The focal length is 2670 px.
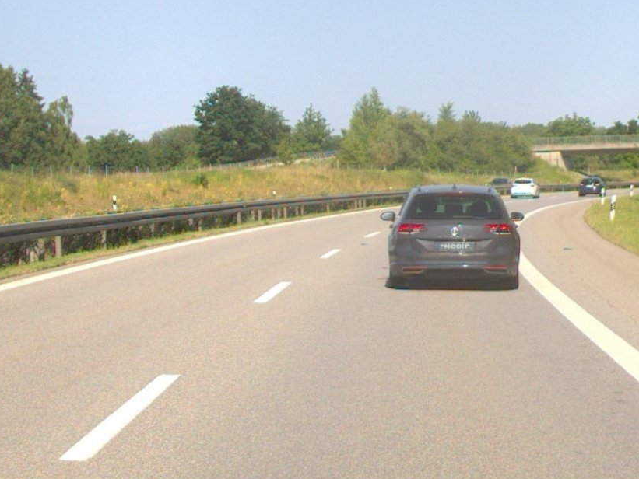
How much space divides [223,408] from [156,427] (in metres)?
1.33

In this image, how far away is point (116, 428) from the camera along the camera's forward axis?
15.6 m

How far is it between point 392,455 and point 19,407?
135 inches

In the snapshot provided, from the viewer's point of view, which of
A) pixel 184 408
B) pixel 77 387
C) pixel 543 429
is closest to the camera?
pixel 543 429

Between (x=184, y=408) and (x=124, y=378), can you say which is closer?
(x=184, y=408)

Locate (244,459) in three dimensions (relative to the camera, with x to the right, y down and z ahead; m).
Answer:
(-0.39, 1.15, 14.05)

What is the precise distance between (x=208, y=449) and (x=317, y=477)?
61.7 inches

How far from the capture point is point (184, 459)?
552 inches

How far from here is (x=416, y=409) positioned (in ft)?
56.2

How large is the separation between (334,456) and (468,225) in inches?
783

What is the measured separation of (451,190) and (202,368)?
14.3 metres

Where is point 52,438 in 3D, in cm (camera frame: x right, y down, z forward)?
(-150, 111, 1505)

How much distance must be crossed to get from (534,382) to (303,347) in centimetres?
417

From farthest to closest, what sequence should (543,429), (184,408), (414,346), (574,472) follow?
(414,346) → (184,408) → (543,429) → (574,472)

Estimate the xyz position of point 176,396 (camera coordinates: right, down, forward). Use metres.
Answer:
(-0.95, 1.04, 17.85)

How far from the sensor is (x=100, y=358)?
21367 mm

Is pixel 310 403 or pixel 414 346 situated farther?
pixel 414 346

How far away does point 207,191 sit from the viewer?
69.2 m

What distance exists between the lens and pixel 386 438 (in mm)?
15157

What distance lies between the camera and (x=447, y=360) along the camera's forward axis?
21.5 metres

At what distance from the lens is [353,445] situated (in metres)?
14.9

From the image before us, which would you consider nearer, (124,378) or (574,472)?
(574,472)

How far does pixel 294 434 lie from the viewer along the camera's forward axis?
1539 centimetres
